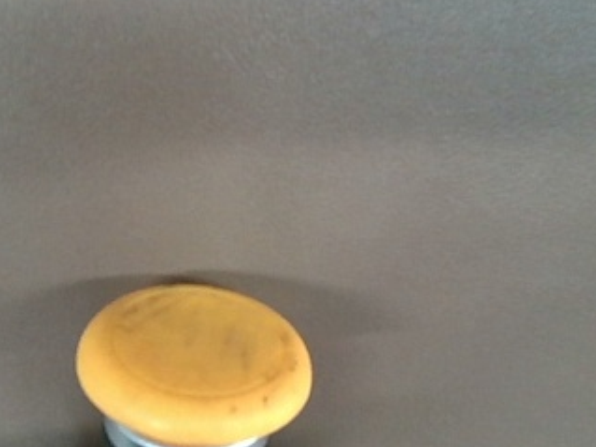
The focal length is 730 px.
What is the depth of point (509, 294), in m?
0.147
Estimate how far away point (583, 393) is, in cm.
15.9
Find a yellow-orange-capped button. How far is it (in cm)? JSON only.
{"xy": [197, 365], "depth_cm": 11.6}
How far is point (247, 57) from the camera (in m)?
0.124
